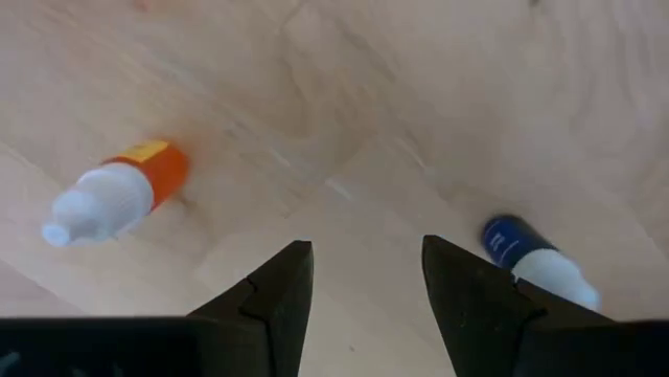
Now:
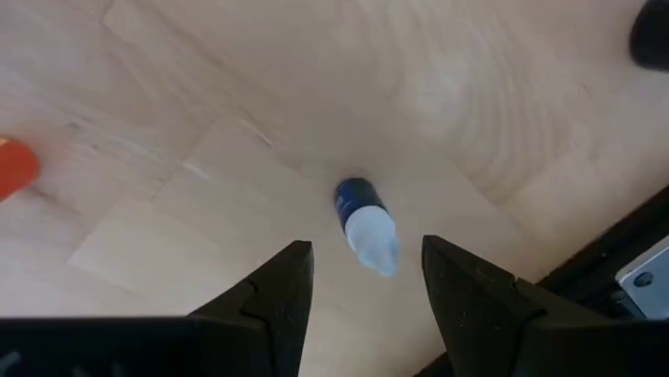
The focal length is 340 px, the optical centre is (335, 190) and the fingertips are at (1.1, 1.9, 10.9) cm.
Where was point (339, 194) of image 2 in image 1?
[494, 231]
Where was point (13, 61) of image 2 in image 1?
[192, 63]
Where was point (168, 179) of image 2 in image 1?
[308, 196]
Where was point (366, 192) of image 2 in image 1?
[529, 232]
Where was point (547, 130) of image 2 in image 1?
out of view
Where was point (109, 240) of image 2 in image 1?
[234, 255]
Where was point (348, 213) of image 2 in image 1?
[519, 253]
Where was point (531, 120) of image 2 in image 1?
out of view
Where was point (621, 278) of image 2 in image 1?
out of view
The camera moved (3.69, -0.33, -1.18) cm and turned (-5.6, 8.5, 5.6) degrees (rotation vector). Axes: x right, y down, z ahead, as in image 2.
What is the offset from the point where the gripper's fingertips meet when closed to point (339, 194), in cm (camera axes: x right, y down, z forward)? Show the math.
Same point in image 1: (494, 231)
Lens distortion: small
Without the rotation = (494, 231) rotated by (5.6, -8.5, -5.6) degrees = (437, 184)
Shift in x = 437 - 339 = 98 px
Pixels from centre = 437 - 335 = 102 px
Depth = (focal length * move right - pixels from centre * move ahead) / shift = (340 * 3.69 - 102 * (-1.18)) / 98 = (1254.6 - (-120.36)) / 98 = 1374.96 / 98 = 14.0 cm
Right of the camera = (x - centre x) * depth / focal length = (339 - 335) * 14.0 / 340 = 0.2 cm
Down from the camera = (y - centre y) * depth / focal length = (194 - 190) * 14.0 / 340 = 0.2 cm
From the fingertips = (right, down, depth) - fingertips = (0.2, 0.2, 14.0) - (1.1, 1.9, 10.9) = (-0.9, -1.7, 3.1) cm
Between the fingers? no
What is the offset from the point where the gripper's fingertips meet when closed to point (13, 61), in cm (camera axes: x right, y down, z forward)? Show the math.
Same point in image 1: (192, 63)
Lens distortion: small
Without the rotation = (192, 63) rotated by (5.6, -8.5, -5.6) degrees = (105, 30)
Shift in x = 105 - 13 = 92 px
Pixels from centre = 105 - 335 = -230 px
Depth = (focal length * move right - pixels from centre * move ahead) / shift = (340 * 3.69 - (-230) * (-1.18)) / 92 = (1254.6 - 271.4) / 92 = 983.2 / 92 = 10.7 cm
Right of the camera ~ -10.3 cm
Down from the camera ~ -4.1 cm
From the fingertips = (right, down, depth) - fingertips = (-10.3, -4.1, 10.7) - (1.1, 1.9, 10.9) = (-11.4, -6.0, -0.2) cm
Between the fingers? no
